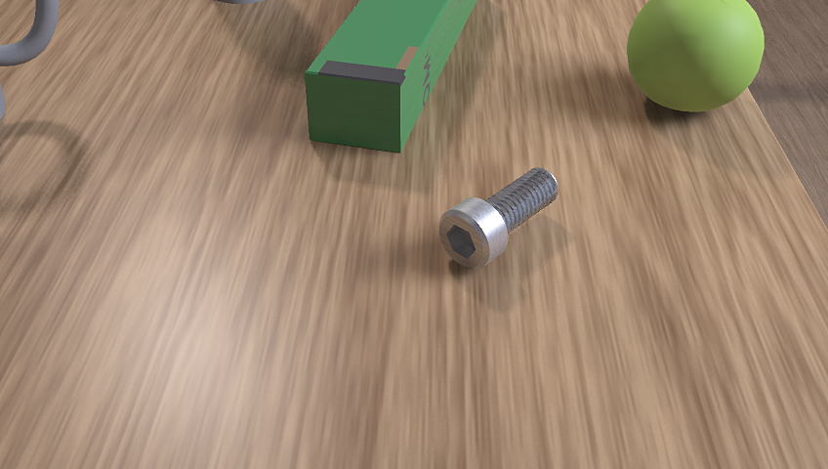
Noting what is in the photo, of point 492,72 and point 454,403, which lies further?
point 492,72

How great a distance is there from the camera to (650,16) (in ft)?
1.340

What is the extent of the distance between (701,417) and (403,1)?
0.261 meters

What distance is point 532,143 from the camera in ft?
1.340

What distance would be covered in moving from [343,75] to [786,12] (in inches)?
88.31

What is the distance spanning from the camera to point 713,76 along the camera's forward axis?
0.398 metres

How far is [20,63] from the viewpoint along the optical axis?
1.369 feet

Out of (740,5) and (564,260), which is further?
(740,5)

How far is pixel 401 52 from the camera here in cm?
40.2

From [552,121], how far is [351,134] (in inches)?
3.84

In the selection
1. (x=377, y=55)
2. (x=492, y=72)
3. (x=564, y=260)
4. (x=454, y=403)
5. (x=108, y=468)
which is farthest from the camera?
(x=492, y=72)

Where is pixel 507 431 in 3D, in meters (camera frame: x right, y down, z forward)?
(0.029, 0.061, 0.274)

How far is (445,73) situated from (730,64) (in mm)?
142

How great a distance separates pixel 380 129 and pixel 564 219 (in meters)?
0.093

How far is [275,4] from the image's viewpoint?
20.95 inches

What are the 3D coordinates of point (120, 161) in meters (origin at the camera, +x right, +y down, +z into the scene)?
(-0.130, -0.032, 0.393)

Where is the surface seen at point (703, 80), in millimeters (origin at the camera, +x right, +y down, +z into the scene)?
(130, -69, 400)

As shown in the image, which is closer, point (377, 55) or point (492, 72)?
point (377, 55)

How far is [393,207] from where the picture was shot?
1.205 feet

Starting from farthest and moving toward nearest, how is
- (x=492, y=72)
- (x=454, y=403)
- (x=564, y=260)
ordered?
(x=492, y=72)
(x=564, y=260)
(x=454, y=403)

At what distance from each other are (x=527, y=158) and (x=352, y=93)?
0.083m

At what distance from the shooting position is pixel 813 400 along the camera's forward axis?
0.285 meters

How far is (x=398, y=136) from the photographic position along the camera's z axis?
0.394 m
